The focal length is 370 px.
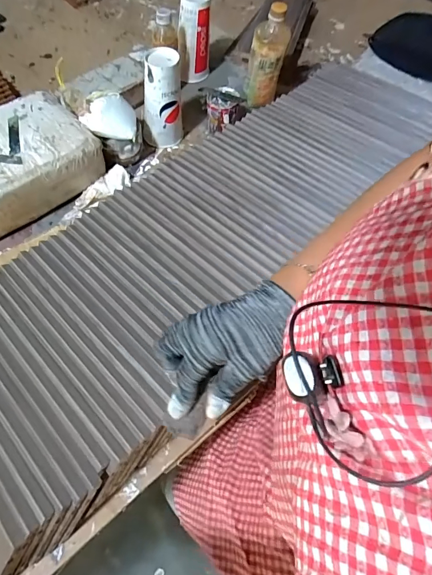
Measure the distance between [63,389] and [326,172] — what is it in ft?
1.62

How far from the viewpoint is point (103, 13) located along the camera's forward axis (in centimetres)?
94.2

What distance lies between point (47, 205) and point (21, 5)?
72.8 centimetres

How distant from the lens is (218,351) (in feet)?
1.09

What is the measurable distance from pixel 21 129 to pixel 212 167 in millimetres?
347

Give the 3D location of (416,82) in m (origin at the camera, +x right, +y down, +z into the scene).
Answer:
(0.377, -0.392, 0.707)

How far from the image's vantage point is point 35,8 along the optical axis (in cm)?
90.8

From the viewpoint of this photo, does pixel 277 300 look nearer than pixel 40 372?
Yes

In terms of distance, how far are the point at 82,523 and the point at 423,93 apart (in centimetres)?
86.7

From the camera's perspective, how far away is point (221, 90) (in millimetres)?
724

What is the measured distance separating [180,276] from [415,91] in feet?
1.93

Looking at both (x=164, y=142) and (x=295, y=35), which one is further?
(x=295, y=35)

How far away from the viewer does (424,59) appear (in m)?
0.70

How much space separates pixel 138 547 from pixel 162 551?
74 mm

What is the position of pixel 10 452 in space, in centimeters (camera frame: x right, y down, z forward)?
(-21.5, 17.1, 37.4)

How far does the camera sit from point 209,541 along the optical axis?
513 mm

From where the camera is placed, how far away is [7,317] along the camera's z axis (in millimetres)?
438

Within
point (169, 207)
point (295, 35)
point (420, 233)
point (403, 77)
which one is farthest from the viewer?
point (295, 35)

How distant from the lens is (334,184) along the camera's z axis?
576 mm

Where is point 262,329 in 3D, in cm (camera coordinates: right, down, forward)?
(4.0, 3.6, 33.9)

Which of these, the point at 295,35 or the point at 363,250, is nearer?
the point at 363,250

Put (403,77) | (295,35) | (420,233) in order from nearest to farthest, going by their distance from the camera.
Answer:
(420,233) < (403,77) < (295,35)

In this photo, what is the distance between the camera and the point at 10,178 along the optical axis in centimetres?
54.3
